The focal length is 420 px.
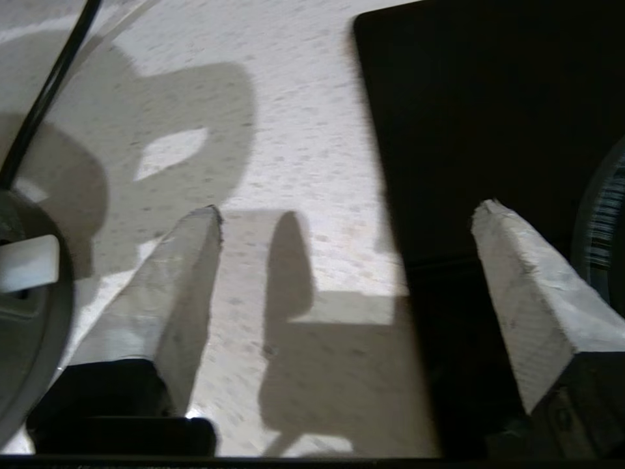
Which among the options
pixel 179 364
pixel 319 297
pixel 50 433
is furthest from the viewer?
pixel 319 297

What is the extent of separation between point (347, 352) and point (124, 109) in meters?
0.17

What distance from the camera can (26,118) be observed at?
221 millimetres

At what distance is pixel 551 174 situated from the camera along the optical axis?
17.7 cm

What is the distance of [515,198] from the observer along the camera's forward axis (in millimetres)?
175

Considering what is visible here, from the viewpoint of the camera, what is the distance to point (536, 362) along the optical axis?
8.8 centimetres

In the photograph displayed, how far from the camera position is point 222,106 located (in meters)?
0.21

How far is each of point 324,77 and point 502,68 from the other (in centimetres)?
8.4

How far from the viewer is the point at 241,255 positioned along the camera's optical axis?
18.4 cm

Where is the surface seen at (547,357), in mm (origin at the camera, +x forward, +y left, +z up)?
(83, -47, -24)

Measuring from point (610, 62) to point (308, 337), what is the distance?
0.602ft

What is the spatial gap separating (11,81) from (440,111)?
23.1 cm

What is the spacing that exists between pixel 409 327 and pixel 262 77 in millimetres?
142

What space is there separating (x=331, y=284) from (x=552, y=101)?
0.423 feet

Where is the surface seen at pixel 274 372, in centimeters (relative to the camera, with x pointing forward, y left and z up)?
(16.5, 1.5, -5.4)

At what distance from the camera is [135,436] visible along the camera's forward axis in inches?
2.51

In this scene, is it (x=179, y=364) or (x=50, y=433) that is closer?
(x=50, y=433)

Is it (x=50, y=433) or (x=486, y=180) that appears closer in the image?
(x=50, y=433)

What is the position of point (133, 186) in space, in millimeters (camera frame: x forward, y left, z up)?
(203, 86, 23)

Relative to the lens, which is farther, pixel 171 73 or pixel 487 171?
pixel 171 73

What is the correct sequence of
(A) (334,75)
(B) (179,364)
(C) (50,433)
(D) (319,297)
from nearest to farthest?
(C) (50,433), (B) (179,364), (D) (319,297), (A) (334,75)

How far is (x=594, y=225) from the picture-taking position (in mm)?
167

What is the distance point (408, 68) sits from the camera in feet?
0.67
